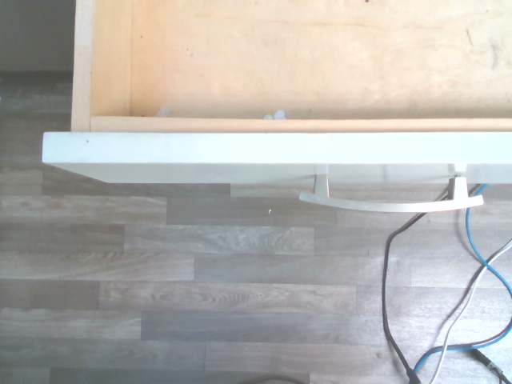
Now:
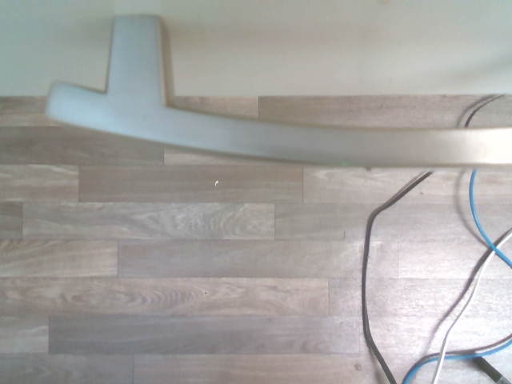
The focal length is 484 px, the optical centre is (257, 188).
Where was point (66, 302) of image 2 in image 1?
[155, 300]
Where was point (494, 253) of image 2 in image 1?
[486, 268]
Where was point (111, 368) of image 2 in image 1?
[188, 352]
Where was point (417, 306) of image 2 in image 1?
[425, 308]
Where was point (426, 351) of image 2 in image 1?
[432, 344]
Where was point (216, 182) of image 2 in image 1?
[269, 211]
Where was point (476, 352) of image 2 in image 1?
[473, 345]
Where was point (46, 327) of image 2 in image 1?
[139, 319]
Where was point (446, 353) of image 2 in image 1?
[449, 346]
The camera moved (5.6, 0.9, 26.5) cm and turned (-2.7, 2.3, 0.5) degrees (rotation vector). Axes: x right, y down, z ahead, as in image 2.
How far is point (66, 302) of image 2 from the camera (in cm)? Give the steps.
In image 1: (155, 300)
Lens distortion: small
Corrected for the turn = (155, 300) rotated by (2.7, -2.3, -0.5) degrees = (137, 278)
Parallax in x = 137 − 66 = 71 px
Pixels from centre = 137 − 257 = -120 px
Depth = (focal length × move right − pixels from centre × move ahead) / parallax = (484 × 5.6 − (-120) × 26.5) / 71 = (2710.4 − (-3180)) / 71 = 5890.4 / 71 = 83.0 cm
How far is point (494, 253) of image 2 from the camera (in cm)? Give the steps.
In image 1: (486, 268)
Lens distortion: small
Corrected for the turn = (486, 268) rotated by (2.7, -2.3, -0.5) degrees = (462, 242)
Parallax in x = 462 − 494 = -32 px
Pixels from centre = 462 − 257 = 205 px
Depth = (focal length × move right − pixels from centre × move ahead) / parallax = (484 × 5.6 − 205 × 26.5) / (-32) = (2710.4 − 5432.5) / (-32) = -2722.1 / (-32) = 85.1 cm
